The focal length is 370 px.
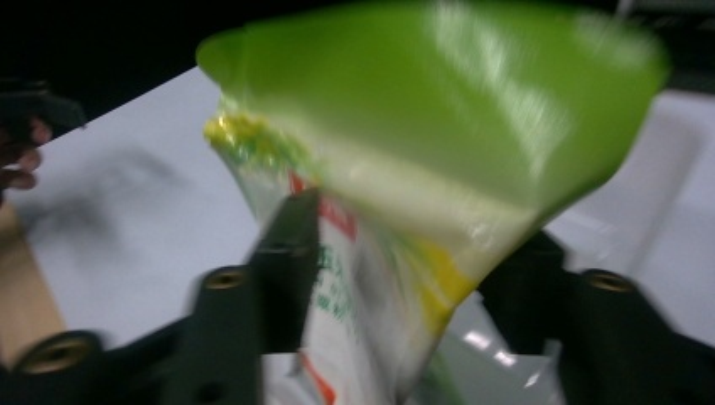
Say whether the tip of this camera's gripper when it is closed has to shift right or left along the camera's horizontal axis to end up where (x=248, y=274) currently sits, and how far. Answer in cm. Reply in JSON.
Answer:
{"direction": "left", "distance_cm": 2.9}

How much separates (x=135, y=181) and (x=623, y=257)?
19.75 inches

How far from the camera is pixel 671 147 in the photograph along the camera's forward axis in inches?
12.36

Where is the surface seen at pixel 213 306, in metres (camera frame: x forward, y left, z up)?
(0.062, 0.024, -0.018)

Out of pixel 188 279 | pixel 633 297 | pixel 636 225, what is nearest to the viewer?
pixel 633 297

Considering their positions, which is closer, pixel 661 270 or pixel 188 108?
pixel 661 270

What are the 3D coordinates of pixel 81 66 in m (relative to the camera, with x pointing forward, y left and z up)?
(0.611, 0.462, 0.228)

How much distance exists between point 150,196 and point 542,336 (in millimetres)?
440

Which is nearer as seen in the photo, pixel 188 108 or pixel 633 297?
pixel 633 297

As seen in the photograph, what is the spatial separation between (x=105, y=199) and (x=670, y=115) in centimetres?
60.6

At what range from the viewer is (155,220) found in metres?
0.384

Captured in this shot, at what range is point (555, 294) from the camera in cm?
7.5

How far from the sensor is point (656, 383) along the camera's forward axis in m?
0.048

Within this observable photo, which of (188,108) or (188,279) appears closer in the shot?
(188,279)

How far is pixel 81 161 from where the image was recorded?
51.8 centimetres

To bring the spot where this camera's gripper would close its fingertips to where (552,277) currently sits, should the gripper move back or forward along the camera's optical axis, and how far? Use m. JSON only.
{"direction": "back", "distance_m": 0.039}

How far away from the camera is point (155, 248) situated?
0.352 meters

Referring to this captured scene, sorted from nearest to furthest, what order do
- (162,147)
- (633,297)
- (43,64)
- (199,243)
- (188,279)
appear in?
(633,297), (188,279), (199,243), (162,147), (43,64)

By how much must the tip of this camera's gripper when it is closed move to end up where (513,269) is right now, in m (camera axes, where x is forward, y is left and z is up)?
(-0.037, -0.023, -0.007)

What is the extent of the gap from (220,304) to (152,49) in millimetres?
789

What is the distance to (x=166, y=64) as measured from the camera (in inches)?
28.24

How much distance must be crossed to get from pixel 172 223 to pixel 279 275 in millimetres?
347

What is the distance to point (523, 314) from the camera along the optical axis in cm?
7.6

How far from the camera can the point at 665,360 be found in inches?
2.03

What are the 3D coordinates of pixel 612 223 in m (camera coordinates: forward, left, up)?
(0.271, -0.191, -0.016)

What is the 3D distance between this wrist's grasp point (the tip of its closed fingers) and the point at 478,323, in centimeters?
15.9

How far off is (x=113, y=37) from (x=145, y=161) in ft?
1.043
